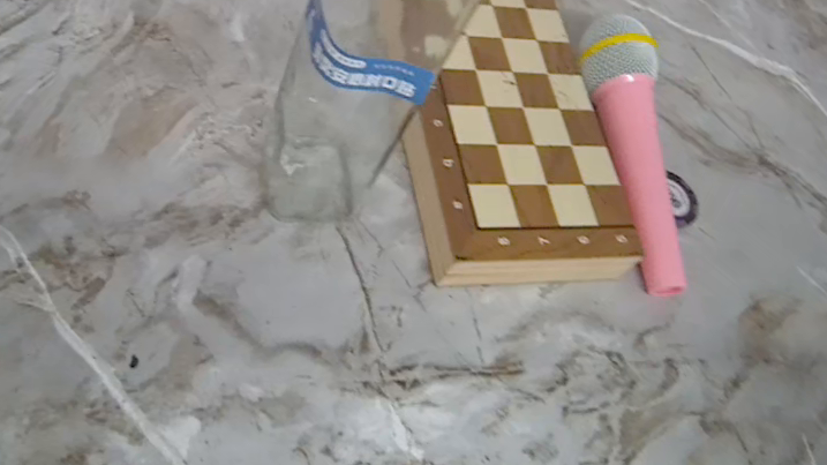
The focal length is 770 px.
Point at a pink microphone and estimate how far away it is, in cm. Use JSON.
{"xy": [614, 49], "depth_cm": 49.6}
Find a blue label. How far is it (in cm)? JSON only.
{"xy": [360, 73], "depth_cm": 32.0}
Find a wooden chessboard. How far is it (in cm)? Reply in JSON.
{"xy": [513, 179], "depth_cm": 44.3}
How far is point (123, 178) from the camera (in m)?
0.417
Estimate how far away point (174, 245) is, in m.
0.407
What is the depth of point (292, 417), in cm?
38.1
